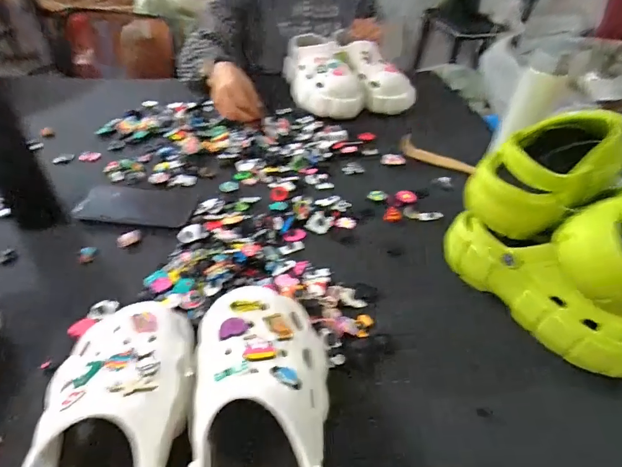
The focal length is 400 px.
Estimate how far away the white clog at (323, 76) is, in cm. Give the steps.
Edges: (323, 37), (324, 118)
Actual size ≈ 17.9 cm
Apparent size = √((324 - 323)² + (118 - 37)²) = 81 px
Depth = focal length × actual size / apparent size = 400 × 17.9 / 81 = 88.4 cm
